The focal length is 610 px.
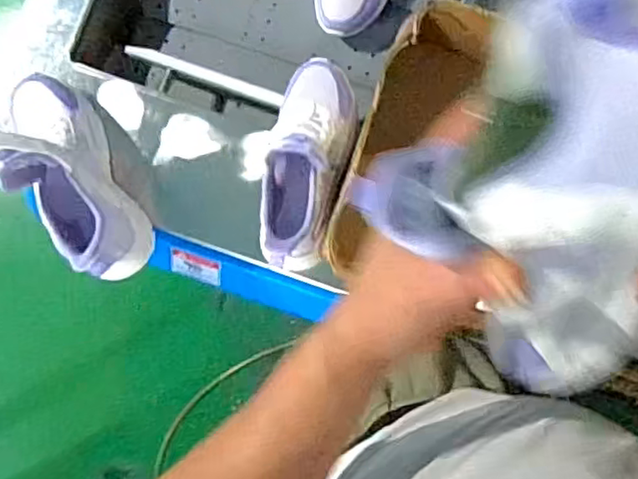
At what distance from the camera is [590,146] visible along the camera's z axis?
235 mm

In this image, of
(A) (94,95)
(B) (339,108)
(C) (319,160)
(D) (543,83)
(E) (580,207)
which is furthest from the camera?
(A) (94,95)

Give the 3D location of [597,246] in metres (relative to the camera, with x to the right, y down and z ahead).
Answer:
(0.130, 0.003, 0.272)

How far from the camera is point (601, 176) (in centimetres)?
24.2

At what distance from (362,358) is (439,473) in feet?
0.359

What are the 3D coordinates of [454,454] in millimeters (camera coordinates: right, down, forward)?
(93, 144, 419)

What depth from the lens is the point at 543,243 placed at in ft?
0.908

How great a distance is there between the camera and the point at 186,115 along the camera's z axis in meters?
0.804

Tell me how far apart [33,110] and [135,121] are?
0.361 feet

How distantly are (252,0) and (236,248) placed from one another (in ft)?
1.122

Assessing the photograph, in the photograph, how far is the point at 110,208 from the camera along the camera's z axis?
71.9 centimetres

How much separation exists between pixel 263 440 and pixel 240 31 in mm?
617

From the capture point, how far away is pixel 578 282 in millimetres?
300

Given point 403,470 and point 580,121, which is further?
point 403,470

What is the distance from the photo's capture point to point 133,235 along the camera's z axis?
73.4cm

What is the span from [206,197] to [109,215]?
12.3 centimetres

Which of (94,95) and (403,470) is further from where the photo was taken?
(94,95)

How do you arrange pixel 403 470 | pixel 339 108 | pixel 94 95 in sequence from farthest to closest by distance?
pixel 94 95 → pixel 339 108 → pixel 403 470

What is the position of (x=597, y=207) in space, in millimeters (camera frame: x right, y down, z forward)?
(121, -14, 254)

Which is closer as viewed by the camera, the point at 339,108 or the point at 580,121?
the point at 580,121

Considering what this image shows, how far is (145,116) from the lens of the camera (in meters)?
0.781

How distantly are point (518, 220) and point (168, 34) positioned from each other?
27.47 inches

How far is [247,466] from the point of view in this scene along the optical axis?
15.20 inches
